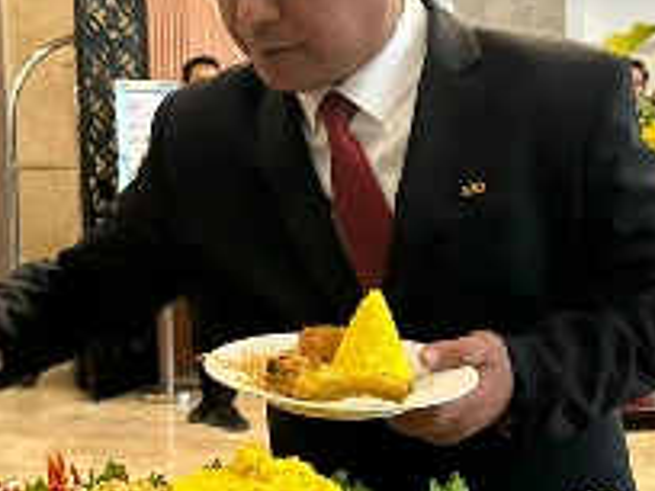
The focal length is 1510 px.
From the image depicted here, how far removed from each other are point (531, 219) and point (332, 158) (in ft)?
0.71

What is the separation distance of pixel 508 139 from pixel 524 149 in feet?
0.06

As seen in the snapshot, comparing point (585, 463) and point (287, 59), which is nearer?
point (287, 59)

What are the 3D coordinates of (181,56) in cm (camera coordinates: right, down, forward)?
(-86, -112, 910)

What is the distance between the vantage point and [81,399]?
26.9ft

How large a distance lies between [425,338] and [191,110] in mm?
400

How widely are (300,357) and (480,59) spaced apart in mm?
517

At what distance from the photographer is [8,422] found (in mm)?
7524

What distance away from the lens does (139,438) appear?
694 centimetres

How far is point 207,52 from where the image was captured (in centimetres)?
938

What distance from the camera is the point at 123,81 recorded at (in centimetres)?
785

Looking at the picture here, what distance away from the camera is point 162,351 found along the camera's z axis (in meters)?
8.17

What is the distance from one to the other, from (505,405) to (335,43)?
0.36 metres

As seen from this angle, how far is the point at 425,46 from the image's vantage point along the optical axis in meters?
1.61

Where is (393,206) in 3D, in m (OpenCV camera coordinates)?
(0.07, -0.04, 1.57)

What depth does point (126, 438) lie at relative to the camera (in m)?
6.96

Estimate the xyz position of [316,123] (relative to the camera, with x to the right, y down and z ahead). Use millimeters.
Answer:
(-11, -128, 1605)

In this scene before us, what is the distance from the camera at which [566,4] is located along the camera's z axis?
666 inches

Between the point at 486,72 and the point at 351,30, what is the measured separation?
27cm
